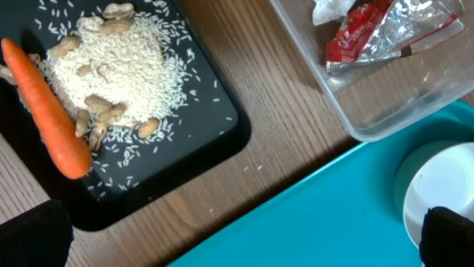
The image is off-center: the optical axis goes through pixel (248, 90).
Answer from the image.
Operator: Please provide the x, y, z coordinates, in mm, of the carrot in a frame centered at the closed fingertips of the gripper and aligned with the camera (x forward, y left, z up).
Robot: [229, 157, -16]
Operator: Measured from the camera, what are the coordinates of the foil wrapper along x forward, y left, z up? Please use mm.
Robot: [312, -126, 53]
